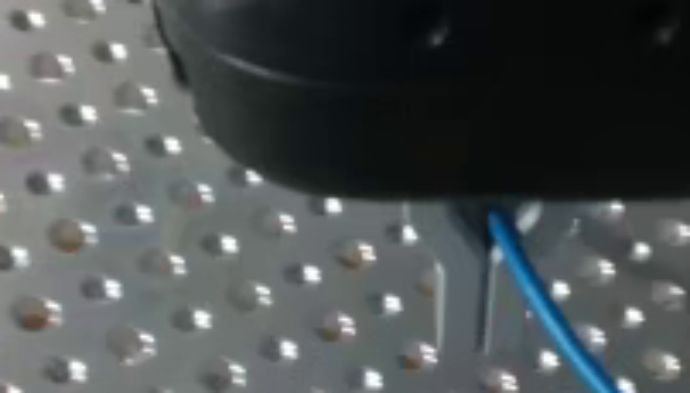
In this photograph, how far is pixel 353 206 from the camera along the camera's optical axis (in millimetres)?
252

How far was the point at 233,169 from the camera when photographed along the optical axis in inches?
9.84

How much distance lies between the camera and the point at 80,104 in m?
0.249

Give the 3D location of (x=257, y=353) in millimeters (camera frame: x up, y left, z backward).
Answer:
(-34, 19, -227)

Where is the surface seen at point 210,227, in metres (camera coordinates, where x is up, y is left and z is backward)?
(-0.007, 0.031, -0.240)

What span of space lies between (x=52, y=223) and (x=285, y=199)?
0.173ft

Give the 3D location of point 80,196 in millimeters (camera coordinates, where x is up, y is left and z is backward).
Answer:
(0, 59, -237)

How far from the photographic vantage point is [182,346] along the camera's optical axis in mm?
224

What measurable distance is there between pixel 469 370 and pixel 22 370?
9.7 centimetres

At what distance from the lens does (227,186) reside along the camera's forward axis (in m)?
0.247

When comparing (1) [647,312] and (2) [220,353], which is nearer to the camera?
(2) [220,353]

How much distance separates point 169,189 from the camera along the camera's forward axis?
0.243 m

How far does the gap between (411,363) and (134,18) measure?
110mm

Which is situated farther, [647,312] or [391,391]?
[647,312]

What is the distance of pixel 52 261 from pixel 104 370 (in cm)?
2.7

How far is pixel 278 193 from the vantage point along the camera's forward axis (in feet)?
0.816

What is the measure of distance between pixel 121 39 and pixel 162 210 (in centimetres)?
4.8

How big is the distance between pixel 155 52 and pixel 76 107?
2.5 centimetres

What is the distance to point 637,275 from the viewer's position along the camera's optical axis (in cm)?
26.1

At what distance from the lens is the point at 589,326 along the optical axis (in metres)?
0.250
